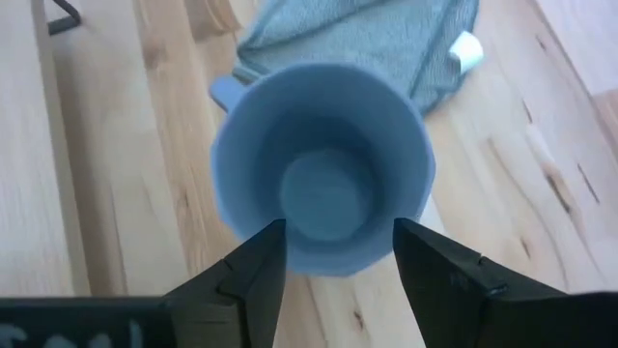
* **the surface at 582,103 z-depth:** 22 cm
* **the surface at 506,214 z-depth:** 21 cm
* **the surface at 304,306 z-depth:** 21 cm
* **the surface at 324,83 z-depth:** 14 cm
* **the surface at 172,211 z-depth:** 23 cm
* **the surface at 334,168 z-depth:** 19 cm
